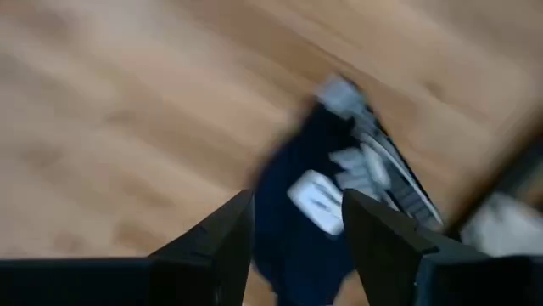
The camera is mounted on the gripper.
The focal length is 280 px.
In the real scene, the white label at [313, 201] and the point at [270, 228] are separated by fifty millimetres, point to point.
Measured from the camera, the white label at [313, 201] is two hundred forty-five millimetres away.
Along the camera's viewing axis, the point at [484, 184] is two hundred fifty-eight millimetres out.
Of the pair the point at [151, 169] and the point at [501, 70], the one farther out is the point at [151, 169].
